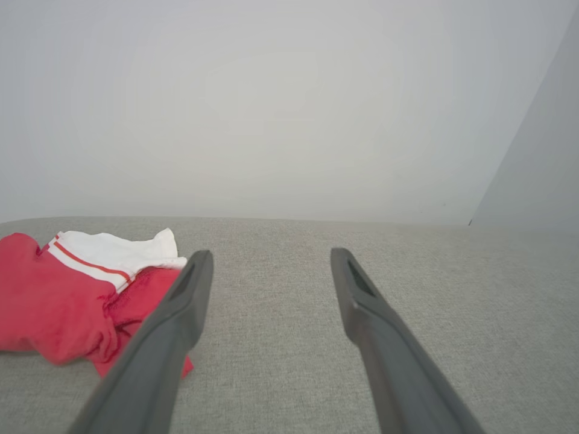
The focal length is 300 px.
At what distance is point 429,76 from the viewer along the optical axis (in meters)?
0.547

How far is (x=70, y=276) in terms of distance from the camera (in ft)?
0.725

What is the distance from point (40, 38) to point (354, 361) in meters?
0.566

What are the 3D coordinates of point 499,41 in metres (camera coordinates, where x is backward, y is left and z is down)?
(-0.536, -0.385, -0.324)

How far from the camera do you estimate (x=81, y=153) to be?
1.588ft

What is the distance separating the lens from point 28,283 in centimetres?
21.8

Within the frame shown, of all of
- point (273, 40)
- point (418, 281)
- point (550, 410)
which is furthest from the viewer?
point (273, 40)

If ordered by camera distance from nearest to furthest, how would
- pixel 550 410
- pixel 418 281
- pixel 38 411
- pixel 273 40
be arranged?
pixel 38 411 < pixel 550 410 < pixel 418 281 < pixel 273 40

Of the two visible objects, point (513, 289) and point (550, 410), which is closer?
point (550, 410)

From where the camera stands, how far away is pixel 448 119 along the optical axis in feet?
1.982

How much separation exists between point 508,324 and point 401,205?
423 millimetres

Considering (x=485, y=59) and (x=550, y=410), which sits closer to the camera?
(x=550, y=410)

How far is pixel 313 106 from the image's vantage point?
0.531m

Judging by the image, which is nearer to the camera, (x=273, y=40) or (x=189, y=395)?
(x=189, y=395)

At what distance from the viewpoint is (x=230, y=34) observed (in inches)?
17.14

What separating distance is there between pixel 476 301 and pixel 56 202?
0.672 metres

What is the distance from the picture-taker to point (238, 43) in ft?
1.461

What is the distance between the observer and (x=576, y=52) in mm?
577

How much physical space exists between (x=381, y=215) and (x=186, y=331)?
0.669 metres

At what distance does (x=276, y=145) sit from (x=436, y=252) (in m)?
0.325

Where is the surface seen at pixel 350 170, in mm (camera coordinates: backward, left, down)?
(-620, -125, -97)

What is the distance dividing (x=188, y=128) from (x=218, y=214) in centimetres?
18.4

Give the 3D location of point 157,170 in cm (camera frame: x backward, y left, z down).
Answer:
(-52.9, 24.4, -8.6)
